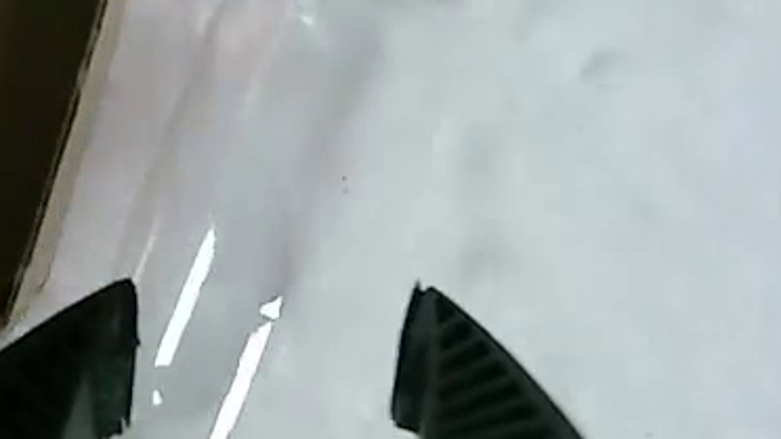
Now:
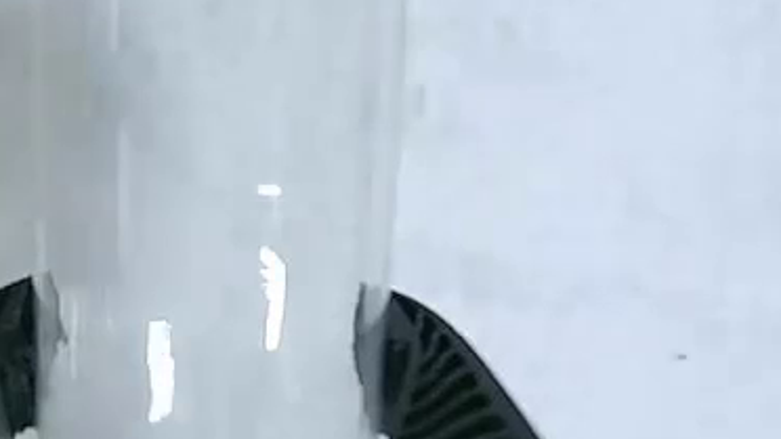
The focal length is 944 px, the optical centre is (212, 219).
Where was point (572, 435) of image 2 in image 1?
out of view
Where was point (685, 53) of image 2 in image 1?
out of view
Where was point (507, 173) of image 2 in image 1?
out of view
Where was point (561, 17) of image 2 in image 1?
out of view
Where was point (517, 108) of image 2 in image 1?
out of view
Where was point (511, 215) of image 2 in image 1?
out of view
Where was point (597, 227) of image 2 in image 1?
out of view
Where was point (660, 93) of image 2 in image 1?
out of view
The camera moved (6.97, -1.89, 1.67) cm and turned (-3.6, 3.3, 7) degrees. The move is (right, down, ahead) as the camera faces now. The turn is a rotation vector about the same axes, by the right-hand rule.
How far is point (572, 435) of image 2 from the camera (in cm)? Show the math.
Match in image 1: out of view, so can't triangulate
Estimated depth ≈ 18.4 cm
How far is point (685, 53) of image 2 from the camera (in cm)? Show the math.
Match in image 1: out of view, so can't triangulate
Estimated depth ≈ 17.7 cm
